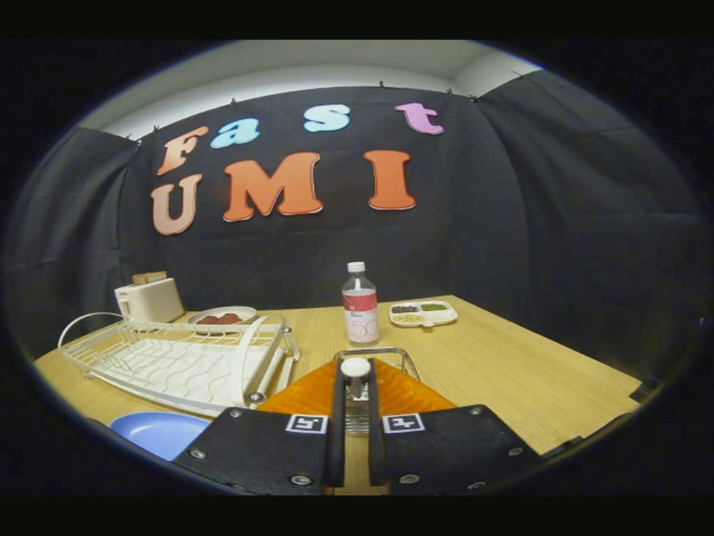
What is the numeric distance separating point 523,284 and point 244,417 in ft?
3.26

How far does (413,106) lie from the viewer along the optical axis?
74.4 cm

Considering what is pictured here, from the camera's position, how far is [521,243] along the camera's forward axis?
765 mm

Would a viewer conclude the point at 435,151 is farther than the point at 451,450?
Yes

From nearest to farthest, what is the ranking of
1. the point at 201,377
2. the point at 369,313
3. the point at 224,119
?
1. the point at 201,377
2. the point at 369,313
3. the point at 224,119

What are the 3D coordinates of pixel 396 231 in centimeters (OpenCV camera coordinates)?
(12.4, -13.1, 75.7)

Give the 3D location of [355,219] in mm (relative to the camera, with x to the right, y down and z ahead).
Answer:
(-3, -171, 741)

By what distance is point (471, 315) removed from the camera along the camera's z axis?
0.55 metres

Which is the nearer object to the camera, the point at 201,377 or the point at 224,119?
the point at 201,377

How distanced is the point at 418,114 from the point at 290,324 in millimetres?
962

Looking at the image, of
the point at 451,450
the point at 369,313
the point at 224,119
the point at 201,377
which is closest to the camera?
the point at 451,450

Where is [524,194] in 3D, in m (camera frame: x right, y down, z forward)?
(0.634, -0.324, 0.721)

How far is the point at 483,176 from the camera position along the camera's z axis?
2.521 feet

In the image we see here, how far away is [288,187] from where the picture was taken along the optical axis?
0.72m

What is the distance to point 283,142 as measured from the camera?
2.369ft

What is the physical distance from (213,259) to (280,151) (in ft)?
1.58

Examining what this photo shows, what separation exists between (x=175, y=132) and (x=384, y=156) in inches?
37.62

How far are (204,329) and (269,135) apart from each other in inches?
30.10

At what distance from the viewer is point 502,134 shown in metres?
0.72

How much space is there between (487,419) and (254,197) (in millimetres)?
824

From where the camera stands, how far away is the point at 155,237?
706mm

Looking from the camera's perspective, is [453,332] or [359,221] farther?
[359,221]

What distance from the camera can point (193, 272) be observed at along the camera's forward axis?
2.341ft
